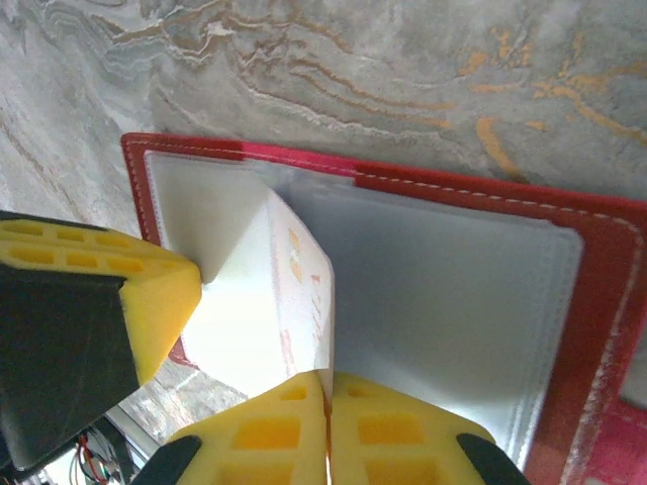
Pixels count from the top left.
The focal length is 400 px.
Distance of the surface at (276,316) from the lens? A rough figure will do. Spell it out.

Thirteen centimetres.

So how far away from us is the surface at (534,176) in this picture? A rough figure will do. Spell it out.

Seven centimetres.

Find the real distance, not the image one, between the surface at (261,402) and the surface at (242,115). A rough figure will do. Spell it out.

Eight centimetres.

